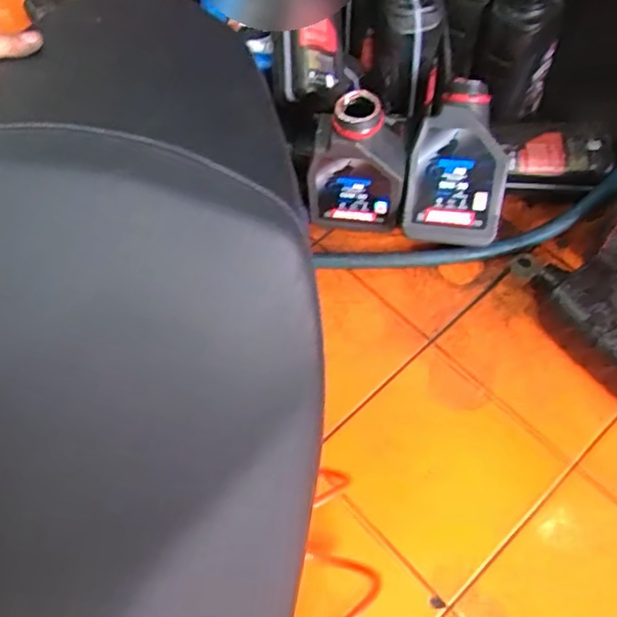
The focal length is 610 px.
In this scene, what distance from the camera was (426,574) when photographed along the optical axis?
0.596 meters

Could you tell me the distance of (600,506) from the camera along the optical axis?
0.615m

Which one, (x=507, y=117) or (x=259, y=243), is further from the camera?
(x=507, y=117)

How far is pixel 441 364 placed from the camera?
0.700 meters

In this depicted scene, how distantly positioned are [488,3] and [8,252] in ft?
1.838

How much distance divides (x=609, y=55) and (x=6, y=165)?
697 mm

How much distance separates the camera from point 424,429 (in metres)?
0.680

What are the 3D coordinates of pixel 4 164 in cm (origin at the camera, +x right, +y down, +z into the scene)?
(-20.8, -9.9, 41.8)

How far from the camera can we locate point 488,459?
65.1cm

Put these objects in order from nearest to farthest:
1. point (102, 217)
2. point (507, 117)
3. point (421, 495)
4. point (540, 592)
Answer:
1. point (102, 217)
2. point (540, 592)
3. point (421, 495)
4. point (507, 117)

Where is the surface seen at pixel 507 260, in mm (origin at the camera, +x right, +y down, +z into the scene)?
(242, -58, 744)

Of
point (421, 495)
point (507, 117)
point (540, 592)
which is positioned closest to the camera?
point (540, 592)

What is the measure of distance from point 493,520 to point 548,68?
1.729 feet

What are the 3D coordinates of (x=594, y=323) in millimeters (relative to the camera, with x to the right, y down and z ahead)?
(295, 15, 632)

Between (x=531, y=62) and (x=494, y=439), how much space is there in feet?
1.415

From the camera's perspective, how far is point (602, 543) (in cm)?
59.9

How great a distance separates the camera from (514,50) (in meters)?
0.668

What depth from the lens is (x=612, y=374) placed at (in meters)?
0.650

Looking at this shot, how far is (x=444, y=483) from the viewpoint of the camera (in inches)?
25.60

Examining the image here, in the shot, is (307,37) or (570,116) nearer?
(307,37)

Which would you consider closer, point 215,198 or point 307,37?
point 215,198

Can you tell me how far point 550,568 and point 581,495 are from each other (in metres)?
0.080
